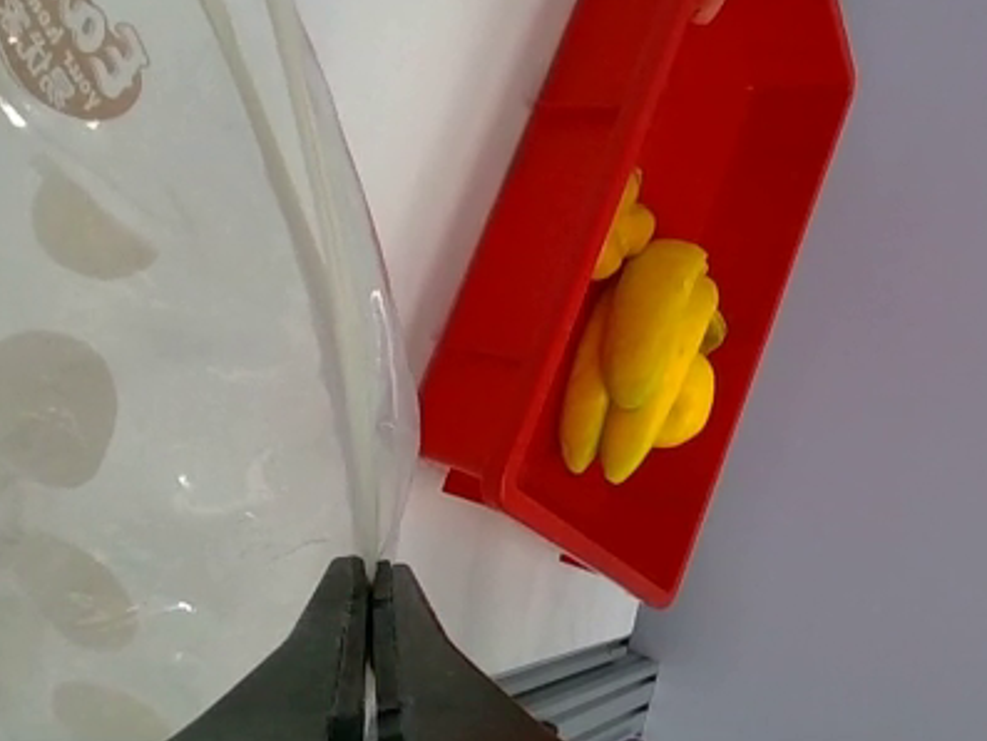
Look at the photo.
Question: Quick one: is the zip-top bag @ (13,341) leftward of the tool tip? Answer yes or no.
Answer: Yes

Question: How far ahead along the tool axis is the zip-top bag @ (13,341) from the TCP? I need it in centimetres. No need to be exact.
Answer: 16 cm

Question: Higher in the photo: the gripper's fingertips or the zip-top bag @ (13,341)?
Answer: The zip-top bag @ (13,341)

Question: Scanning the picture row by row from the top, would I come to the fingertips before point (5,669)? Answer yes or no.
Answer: Yes

